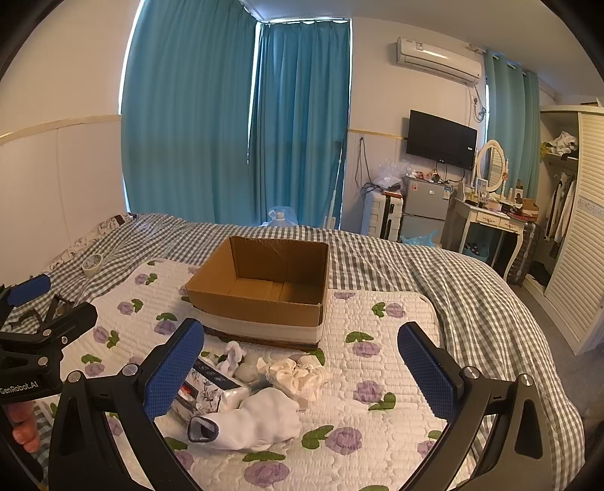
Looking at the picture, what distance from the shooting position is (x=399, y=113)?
174.8 cm

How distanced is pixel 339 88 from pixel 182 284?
7.342 ft

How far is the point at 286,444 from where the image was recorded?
0.710 ft

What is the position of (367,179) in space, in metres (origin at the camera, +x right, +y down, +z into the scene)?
(0.633, -0.709, 2.095)

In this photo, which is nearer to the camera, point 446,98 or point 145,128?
point 145,128

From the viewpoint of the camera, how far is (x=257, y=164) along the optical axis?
223.0 centimetres

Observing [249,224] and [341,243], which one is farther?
[249,224]

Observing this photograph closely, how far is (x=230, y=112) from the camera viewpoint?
1592 mm

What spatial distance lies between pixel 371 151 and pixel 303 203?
2.858ft

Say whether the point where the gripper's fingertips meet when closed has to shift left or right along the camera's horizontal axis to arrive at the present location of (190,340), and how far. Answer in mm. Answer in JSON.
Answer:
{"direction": "left", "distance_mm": 52}

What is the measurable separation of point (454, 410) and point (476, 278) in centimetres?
64.7

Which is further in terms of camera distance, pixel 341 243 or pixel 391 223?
pixel 391 223

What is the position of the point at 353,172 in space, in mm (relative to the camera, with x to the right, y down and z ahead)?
(502, -773, 2101)

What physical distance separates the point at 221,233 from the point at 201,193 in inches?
37.26

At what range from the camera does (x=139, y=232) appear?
73.2cm

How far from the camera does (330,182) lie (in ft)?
7.354

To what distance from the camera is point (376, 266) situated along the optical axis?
59.5 centimetres

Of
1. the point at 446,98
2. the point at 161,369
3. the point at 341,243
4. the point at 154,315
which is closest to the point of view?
the point at 161,369

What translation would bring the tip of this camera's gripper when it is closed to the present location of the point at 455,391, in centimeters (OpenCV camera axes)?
(5.1, 1.1, -7.3)

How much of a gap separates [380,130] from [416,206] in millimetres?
804

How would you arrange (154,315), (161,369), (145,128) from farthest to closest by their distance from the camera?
1. (145,128)
2. (154,315)
3. (161,369)

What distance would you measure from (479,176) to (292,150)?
1.919 meters

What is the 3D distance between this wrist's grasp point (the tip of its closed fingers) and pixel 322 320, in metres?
0.223

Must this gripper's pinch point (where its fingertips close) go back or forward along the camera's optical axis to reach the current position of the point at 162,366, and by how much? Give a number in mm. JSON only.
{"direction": "back", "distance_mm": 61}

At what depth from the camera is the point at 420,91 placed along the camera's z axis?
1.591 meters

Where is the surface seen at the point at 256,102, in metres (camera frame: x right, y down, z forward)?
(-0.455, -1.517, 1.948)

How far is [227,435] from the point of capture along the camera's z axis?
0.174 metres
